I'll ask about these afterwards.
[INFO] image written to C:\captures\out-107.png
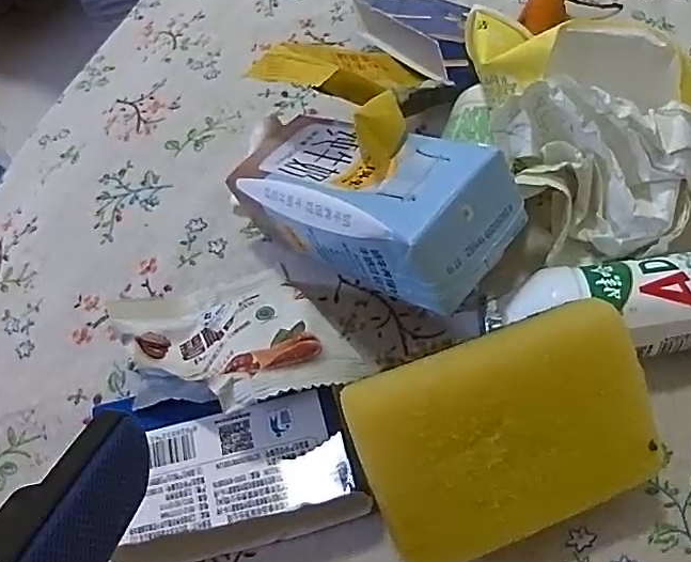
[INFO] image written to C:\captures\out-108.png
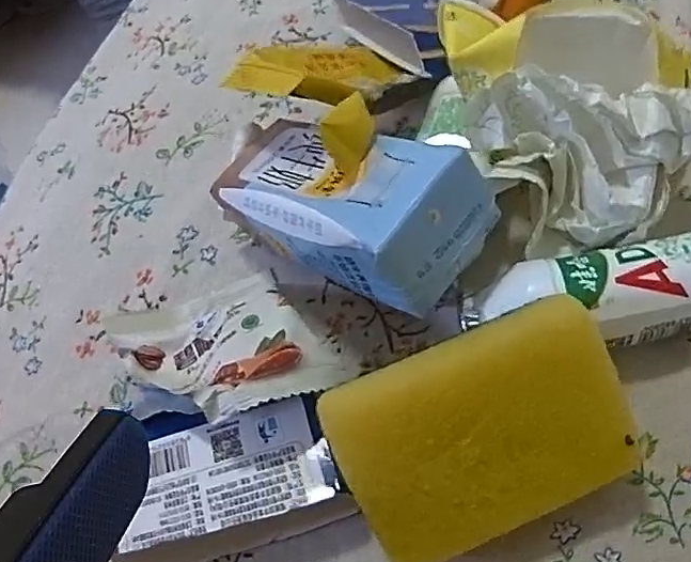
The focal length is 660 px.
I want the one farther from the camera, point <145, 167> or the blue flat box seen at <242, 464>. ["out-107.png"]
Point <145, 167>.
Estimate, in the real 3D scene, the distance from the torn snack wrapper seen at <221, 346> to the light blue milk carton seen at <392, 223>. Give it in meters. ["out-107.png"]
Roughly 0.079 m.
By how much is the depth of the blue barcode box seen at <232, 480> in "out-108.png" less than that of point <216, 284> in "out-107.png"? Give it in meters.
0.072 m.
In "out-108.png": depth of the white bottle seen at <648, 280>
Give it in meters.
Roughly 0.205 m.
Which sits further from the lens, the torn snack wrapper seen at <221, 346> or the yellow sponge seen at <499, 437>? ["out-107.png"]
The torn snack wrapper.
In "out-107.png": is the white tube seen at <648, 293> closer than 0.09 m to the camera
No.
